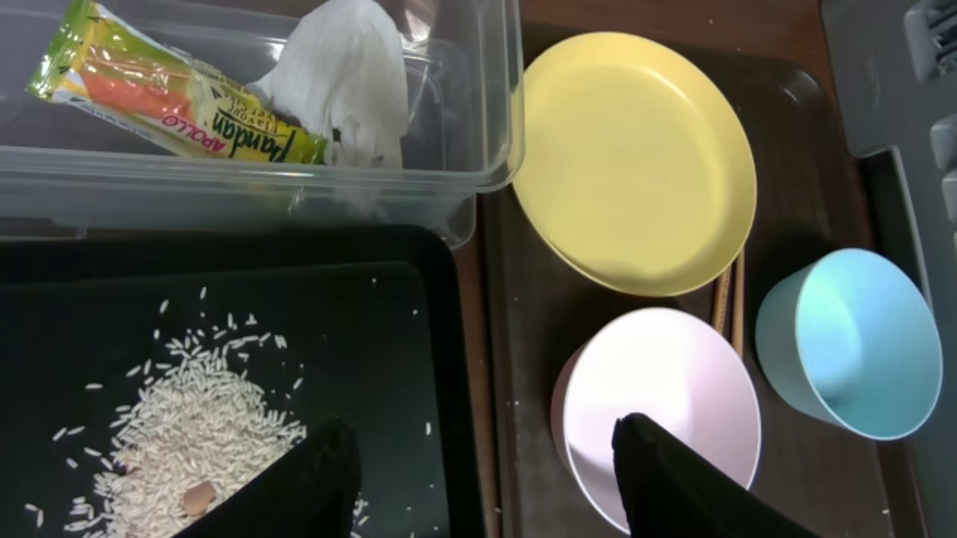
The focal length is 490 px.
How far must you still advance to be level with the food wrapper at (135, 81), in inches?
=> 7.2 in.
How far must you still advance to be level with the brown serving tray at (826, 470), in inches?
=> 6.5 in.
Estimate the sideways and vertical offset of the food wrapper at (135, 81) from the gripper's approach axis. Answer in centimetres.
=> Left: 17.1 cm; up: 5.1 cm.
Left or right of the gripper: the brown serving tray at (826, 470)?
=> Right.
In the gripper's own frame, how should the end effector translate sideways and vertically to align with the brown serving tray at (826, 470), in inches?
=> Right: 9.3 in; down: 7.7 in.
